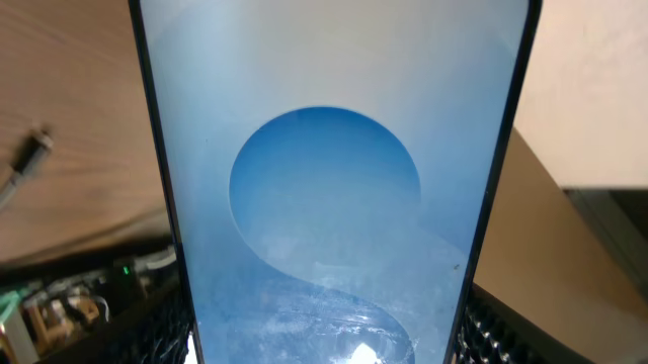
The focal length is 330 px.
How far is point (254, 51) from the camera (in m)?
0.07
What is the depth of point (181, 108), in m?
0.07
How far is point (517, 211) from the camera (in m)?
0.85
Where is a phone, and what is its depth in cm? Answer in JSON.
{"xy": [334, 102], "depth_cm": 6.8}
